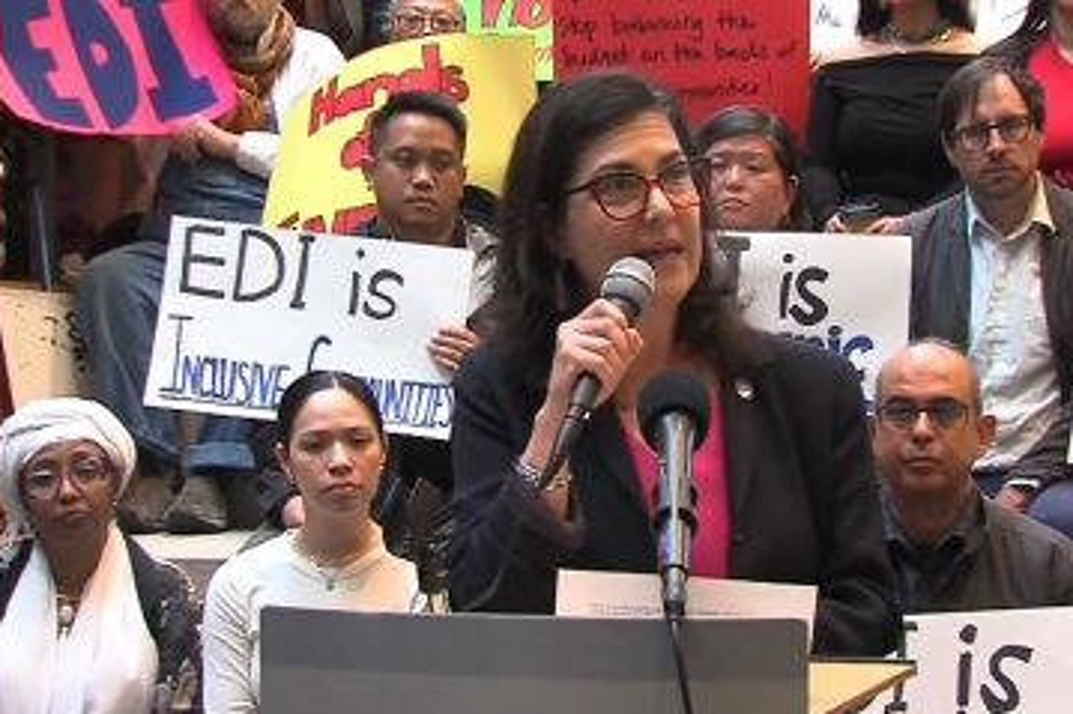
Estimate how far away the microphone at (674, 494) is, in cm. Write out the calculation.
Edges: (673, 370), (673, 619)
True size parallel to the image plane ≈ 25.3 cm
Size in pixels = 619 - 370 = 249 px
Focal length ≈ 2330 px
Distance = focal length · true size / size in pixels = 2330 · 25.3 / 249 = 236.7 cm
